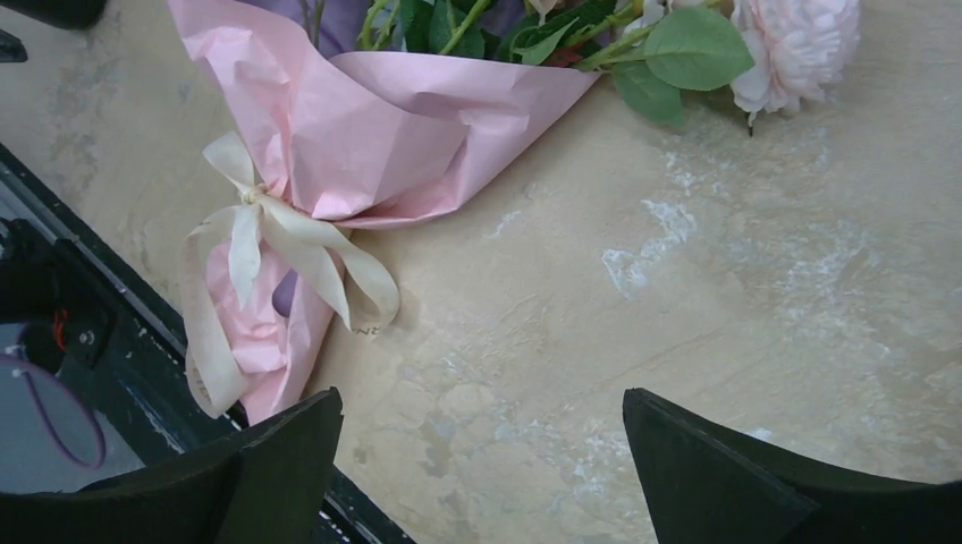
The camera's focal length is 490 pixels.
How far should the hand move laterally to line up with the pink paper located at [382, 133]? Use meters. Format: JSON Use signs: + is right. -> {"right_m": -0.05}
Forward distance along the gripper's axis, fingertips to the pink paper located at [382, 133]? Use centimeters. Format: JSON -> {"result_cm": 15}
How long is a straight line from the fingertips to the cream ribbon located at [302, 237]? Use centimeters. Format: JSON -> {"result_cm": 21}
